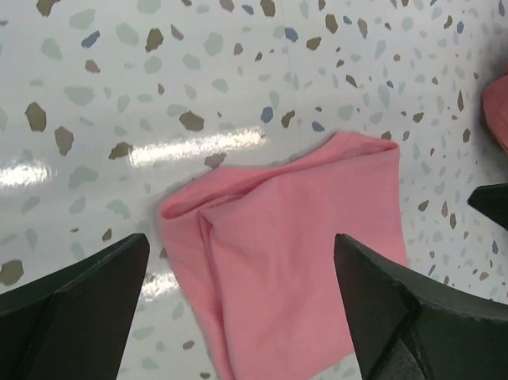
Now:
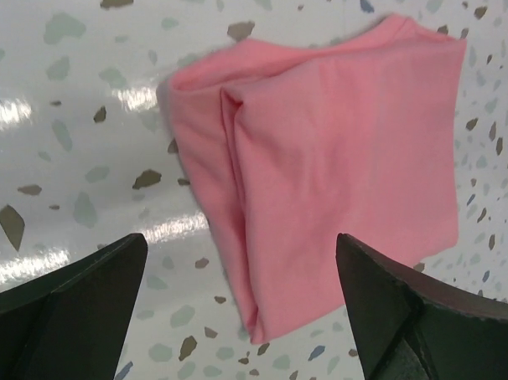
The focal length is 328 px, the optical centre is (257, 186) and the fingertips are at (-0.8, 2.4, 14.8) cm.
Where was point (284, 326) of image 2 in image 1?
out of view
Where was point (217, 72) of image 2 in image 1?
[197, 196]
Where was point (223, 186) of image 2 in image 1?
[204, 283]
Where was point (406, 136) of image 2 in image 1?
[357, 228]
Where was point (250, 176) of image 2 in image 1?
[224, 276]
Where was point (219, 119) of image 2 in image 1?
[198, 233]
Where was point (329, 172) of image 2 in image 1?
[292, 264]
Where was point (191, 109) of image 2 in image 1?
[176, 229]
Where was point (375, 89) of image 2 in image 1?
[326, 196]
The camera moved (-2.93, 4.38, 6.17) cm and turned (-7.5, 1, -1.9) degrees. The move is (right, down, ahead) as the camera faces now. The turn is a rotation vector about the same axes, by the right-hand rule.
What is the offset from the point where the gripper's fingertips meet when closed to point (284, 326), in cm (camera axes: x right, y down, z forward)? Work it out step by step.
In image 1: out of view, so can't triangulate
Estimated depth ≈ 25.1 cm
Right of the camera = (x − centre x) × depth / focal length = (284 − 257) × 25.1 / 328 = 2.1 cm
Down from the camera = (y − centre y) × depth / focal length = (326 − 186) × 25.1 / 328 = 10.7 cm
From the fingertips = (right, down, depth) − fingertips = (2.1, 10.7, 25.1) − (-0.8, 2.4, 14.8) = (2.9, 8.3, 10.3) cm
Would the fingertips close on that exact spot? no
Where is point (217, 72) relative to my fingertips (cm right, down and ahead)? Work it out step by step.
In image 1: (197, 196)
Lens distortion: small
Corrected for the turn = (197, 196) rotated by (7.5, -1, 1.9) degrees = (191, 151)
Shift in y = 151 − 72 = 79 px
Pixels from centre = 151 − 186 = -35 px
Depth = (focal length × move down − pixels from centre × move ahead) / shift = (328 × 4.38 − (-35) × 6.17) / 79 = (1436.64 − (-215.95)) / 79 = 1652.59 / 79 = 20.9 cm
Right of the camera = (x − centre x) × depth / focal length = (217 − 257) × 20.9 / 328 = -2.5 cm
Down from the camera = (y − centre y) × depth / focal length = (72 − 186) × 20.9 / 328 = -7.3 cm
From the fingertips = (right, down, depth) − fingertips = (-2.5, -7.3, 20.9) − (-0.8, 2.4, 14.8) = (-1.7, -9.7, 6.1) cm
Would the fingertips close on that exact spot? no
